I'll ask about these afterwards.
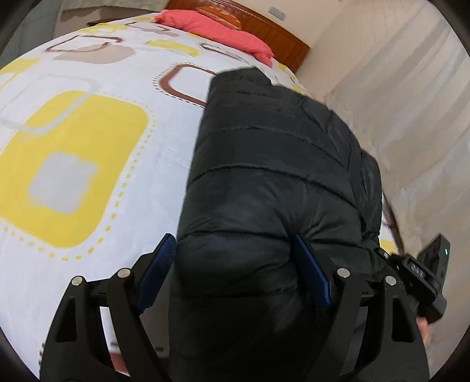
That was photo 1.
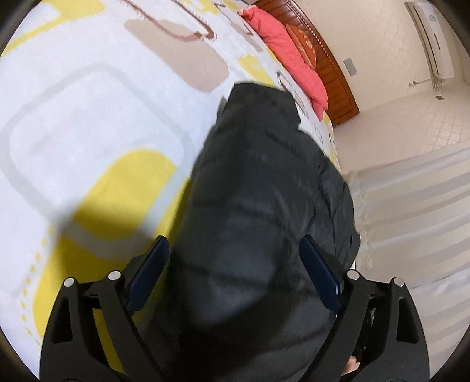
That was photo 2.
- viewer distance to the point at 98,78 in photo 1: 0.196 m
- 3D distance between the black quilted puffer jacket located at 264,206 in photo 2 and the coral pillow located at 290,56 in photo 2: 1.095 m
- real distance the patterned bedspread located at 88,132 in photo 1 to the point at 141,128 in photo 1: 0.068 m
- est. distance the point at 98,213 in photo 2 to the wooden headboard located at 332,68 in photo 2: 1.704 m
